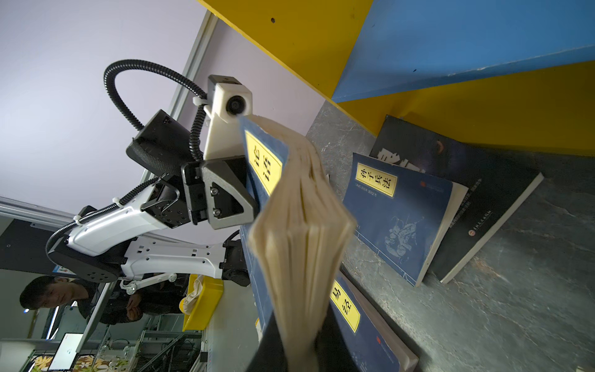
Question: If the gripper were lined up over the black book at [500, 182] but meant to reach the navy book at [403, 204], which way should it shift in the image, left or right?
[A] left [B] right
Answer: A

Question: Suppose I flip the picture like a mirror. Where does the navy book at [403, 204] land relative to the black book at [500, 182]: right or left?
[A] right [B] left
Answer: A

